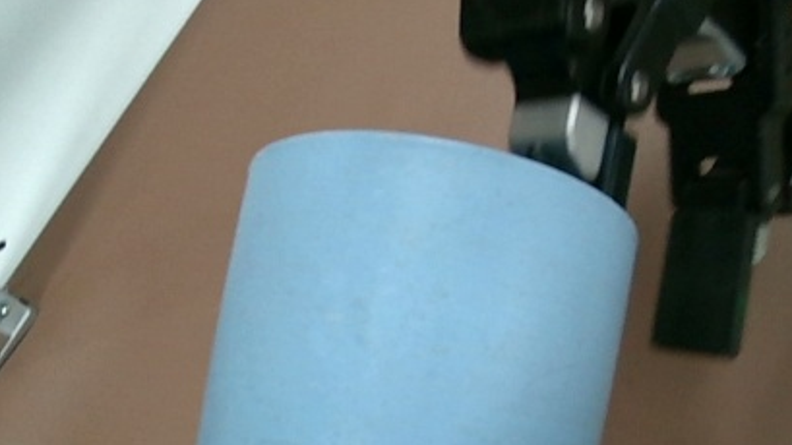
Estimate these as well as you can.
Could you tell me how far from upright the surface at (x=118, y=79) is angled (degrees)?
90°
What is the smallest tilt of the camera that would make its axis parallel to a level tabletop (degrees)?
65°
